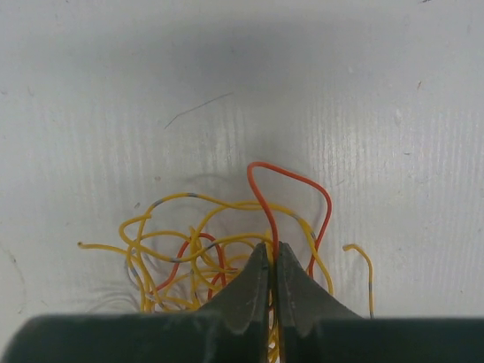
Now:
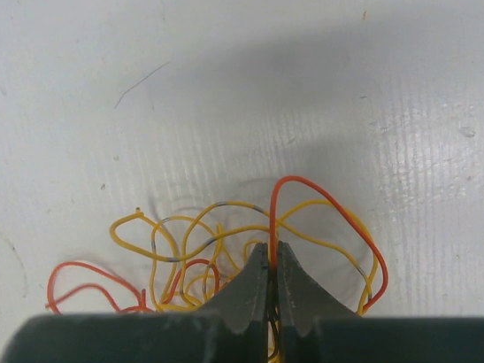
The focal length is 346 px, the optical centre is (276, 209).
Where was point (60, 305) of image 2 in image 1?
hidden
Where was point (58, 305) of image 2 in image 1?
hidden
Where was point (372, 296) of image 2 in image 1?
hidden
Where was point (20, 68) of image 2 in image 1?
[57, 70]
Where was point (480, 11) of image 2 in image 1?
out of view
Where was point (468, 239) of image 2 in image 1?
[471, 279]
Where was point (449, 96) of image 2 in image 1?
[475, 163]
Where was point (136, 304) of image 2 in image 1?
hidden
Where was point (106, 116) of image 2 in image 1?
[153, 135]
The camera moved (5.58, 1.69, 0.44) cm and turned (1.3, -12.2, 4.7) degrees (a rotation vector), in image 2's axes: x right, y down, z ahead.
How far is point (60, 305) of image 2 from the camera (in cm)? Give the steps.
Match in image 1: hidden, so can't triangulate
Depth ≈ 18.9 cm
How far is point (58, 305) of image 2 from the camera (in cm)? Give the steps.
Match in image 1: hidden, so can't triangulate
Depth ≈ 18.9 cm
